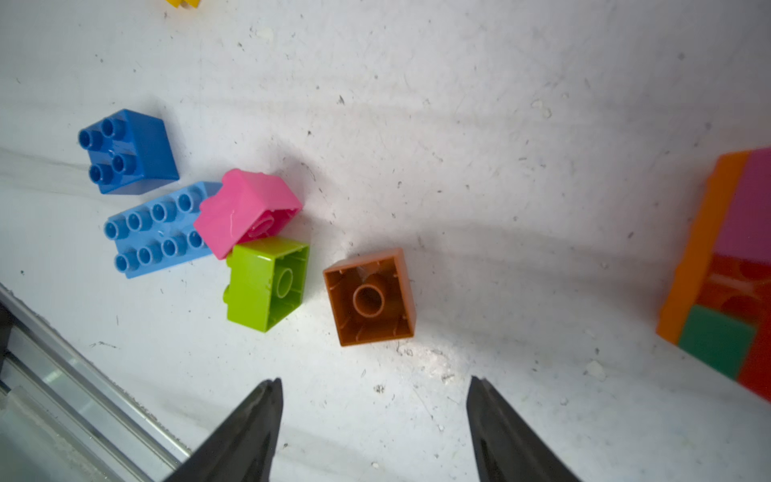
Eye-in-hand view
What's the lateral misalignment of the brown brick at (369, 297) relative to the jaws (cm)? 0.4 centimeters to the left
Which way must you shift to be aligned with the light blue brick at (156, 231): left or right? left
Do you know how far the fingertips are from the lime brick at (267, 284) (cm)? 5.8 centimeters
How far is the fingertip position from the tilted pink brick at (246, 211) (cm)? 8.1 centimeters
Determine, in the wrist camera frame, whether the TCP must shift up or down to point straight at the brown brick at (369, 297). up
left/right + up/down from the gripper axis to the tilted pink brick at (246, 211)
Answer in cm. 5.2 centimeters to the left; 5.0 centimeters up
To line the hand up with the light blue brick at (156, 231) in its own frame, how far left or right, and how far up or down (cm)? 10.8 centimeters to the left; 3.2 centimeters up
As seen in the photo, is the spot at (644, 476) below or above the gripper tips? below
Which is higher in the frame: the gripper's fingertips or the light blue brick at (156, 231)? the light blue brick at (156, 231)
